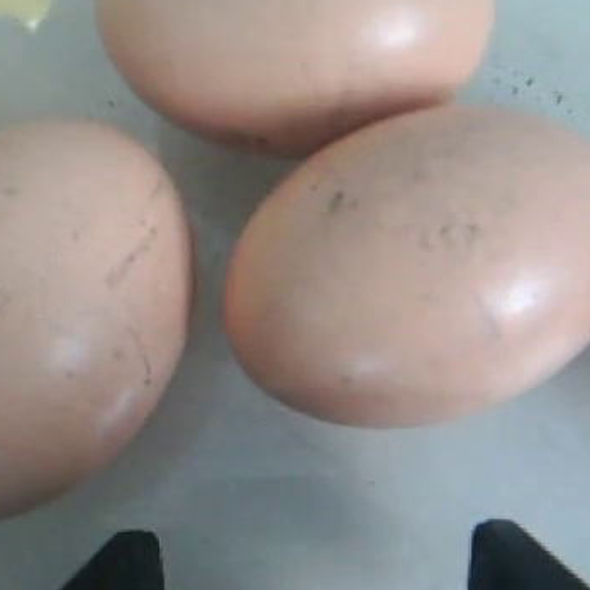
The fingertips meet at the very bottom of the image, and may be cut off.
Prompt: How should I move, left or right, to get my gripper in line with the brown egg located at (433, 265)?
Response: right

